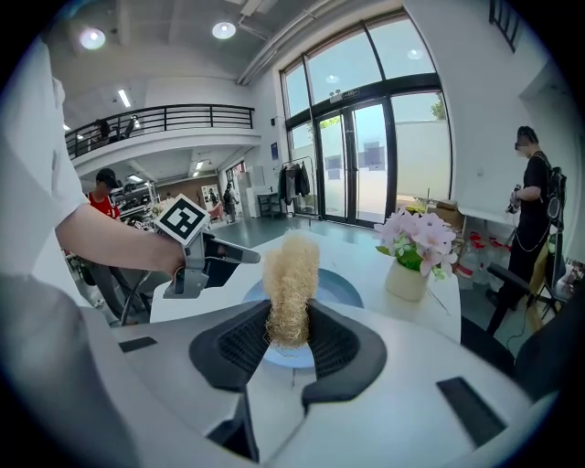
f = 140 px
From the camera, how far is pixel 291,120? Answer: 9.9 ft
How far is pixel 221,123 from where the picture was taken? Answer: 10.4 ft
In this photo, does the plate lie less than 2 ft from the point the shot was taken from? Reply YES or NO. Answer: YES
